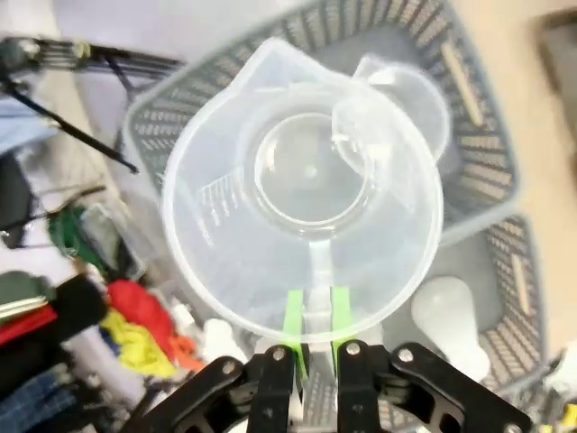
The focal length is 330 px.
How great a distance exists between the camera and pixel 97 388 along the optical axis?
1.830 metres

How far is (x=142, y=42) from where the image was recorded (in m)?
1.250

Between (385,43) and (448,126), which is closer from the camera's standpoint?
(448,126)

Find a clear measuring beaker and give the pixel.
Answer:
[307, 189]

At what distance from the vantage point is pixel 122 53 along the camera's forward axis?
0.808 metres

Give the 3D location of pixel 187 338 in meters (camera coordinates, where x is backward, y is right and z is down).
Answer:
(-1.373, -0.471, 0.531)

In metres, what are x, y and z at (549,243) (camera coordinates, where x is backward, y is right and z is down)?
(-0.355, 0.361, 0.030)

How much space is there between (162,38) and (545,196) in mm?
1500

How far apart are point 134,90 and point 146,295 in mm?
882

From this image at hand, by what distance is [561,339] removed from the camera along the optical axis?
388 mm

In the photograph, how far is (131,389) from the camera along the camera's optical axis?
181.2cm

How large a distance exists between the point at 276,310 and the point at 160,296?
1.440m

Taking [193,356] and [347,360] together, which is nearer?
[347,360]

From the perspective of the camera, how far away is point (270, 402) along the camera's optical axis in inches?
3.25

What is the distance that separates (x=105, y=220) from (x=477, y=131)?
144.8 cm

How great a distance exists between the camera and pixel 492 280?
0.378 m

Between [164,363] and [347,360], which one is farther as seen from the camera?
[164,363]

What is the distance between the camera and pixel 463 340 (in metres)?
0.287
